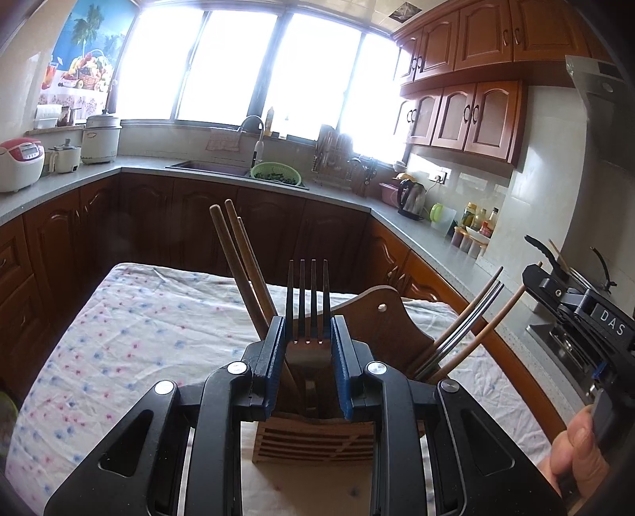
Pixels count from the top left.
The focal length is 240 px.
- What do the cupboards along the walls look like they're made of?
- Reddish-brown wood
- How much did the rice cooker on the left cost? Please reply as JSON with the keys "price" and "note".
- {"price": null, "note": "The photo doesn't show what it cost."}
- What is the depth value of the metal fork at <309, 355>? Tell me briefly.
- Somewhere near 12.2 cm.
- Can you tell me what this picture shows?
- A gripper reaches toward a fork in a utensil holder on a cloth-covered table, in a kitchen with dark wooden cabinets and a wide, bright window.
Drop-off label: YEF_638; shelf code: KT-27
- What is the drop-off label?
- YEF_638
